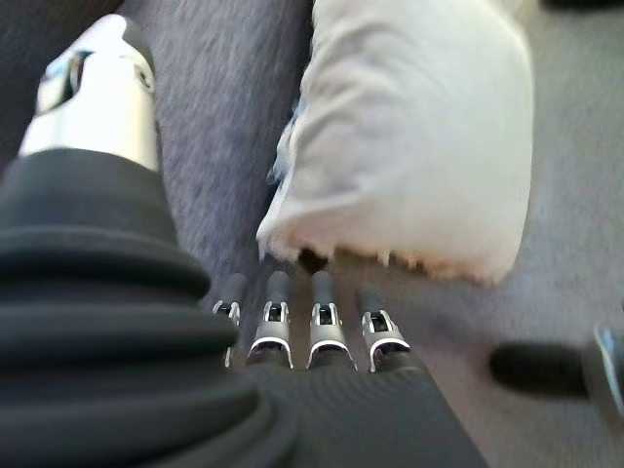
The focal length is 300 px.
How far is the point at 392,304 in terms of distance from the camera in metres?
0.547

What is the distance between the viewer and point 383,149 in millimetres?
285

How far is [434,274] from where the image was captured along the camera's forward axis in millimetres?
507

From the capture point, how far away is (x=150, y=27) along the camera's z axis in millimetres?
440

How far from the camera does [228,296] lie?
0.432 ft

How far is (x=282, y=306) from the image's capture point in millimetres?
136

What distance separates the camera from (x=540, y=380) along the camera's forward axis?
16.14 inches

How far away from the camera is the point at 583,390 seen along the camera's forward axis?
1.261ft
